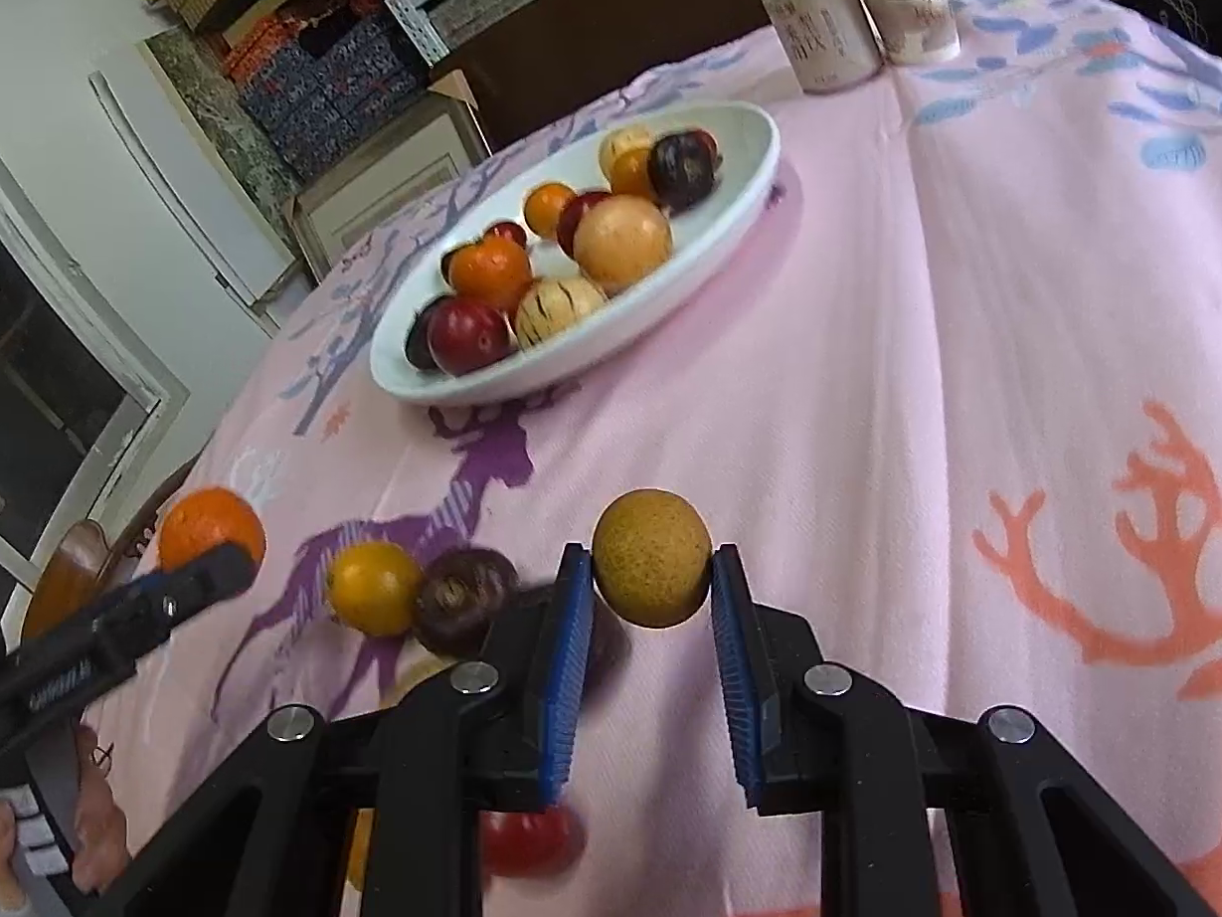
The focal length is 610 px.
Q1. To crop this photo so the dark purple fruit at (x=679, y=159) stays in but the small red fruit at (x=469, y=334) is cut off, which side should I trim from, right or left?
A1. Left.

Q2. If the pale speckled fruit at (x=651, y=540) and the dark purple fruit at (x=679, y=159) were towed in a line straight toward the camera, would the dark purple fruit at (x=679, y=159) be in front?
A2. No.

Q3. Is a leftward move in the image the correct choice for getting from the small red fruit at (x=469, y=334) to the dark purple fruit at (x=679, y=159)?
A3. No.

Q4. If the pale speckled fruit at (x=651, y=540) were perfectly sharp in this shot, would any blur on the dark purple fruit at (x=679, y=159) come from it being behind the focus or in front of the focus?
A4. Behind the focus.

